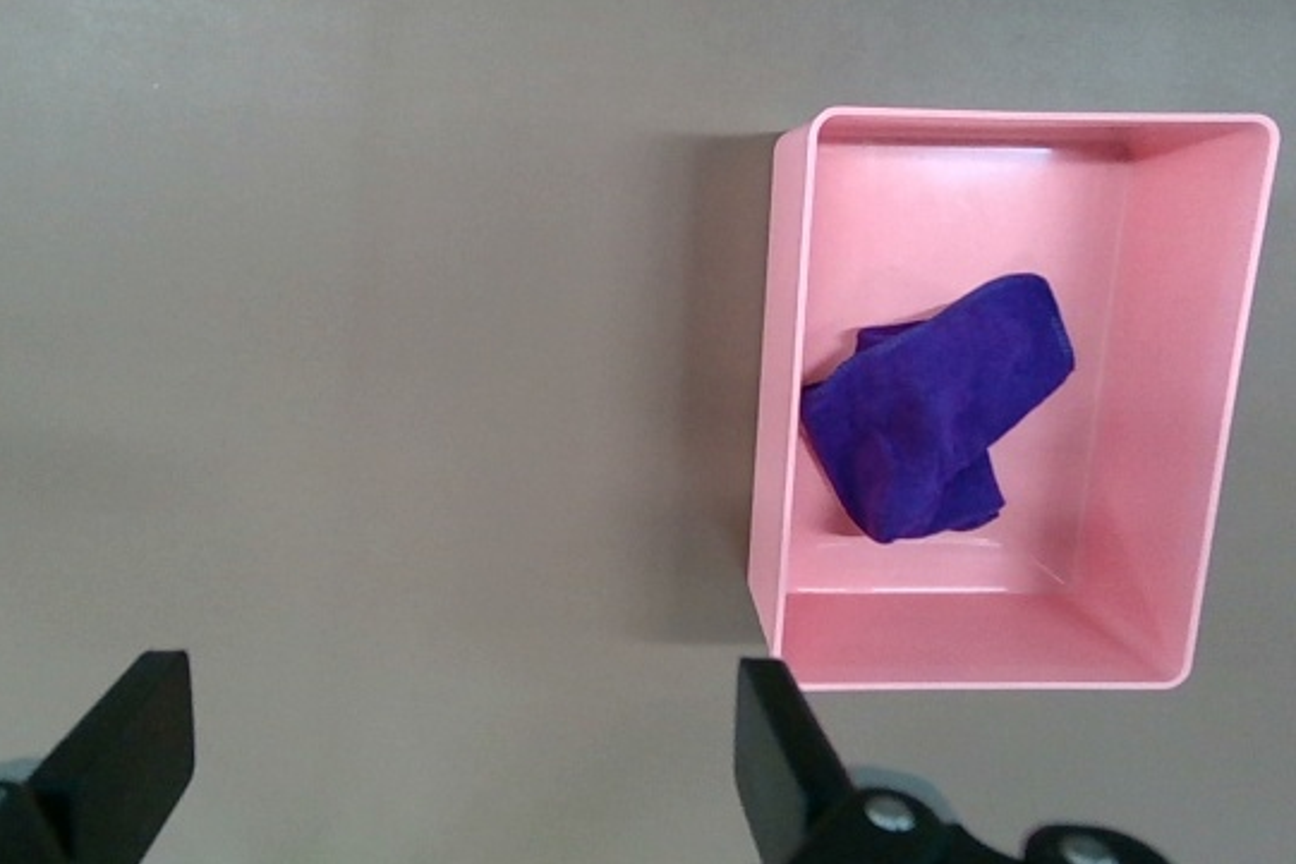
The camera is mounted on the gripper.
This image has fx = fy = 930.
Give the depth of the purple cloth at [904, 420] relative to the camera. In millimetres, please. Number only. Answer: 566
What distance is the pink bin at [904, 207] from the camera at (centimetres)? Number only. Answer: 57.2
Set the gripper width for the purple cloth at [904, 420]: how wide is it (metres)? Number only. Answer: 0.164
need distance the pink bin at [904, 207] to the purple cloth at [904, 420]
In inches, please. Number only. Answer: 5.2
